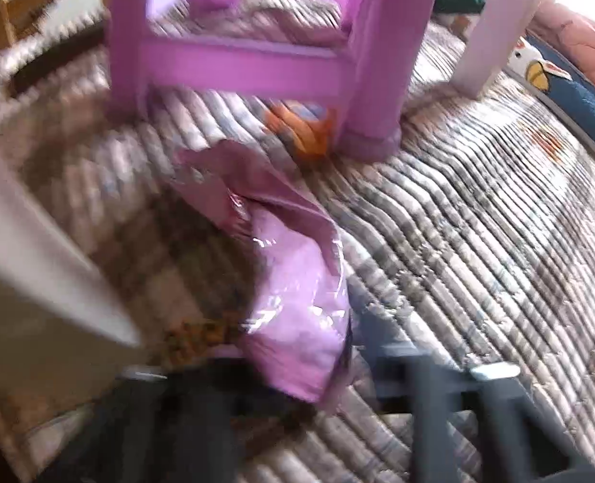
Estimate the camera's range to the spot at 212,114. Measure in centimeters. 19.9
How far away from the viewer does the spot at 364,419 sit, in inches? 5.0
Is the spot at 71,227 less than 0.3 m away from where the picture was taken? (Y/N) Y
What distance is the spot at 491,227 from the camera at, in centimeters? 19.4
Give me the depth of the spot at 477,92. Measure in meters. 0.281
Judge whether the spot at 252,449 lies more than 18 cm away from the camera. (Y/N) N
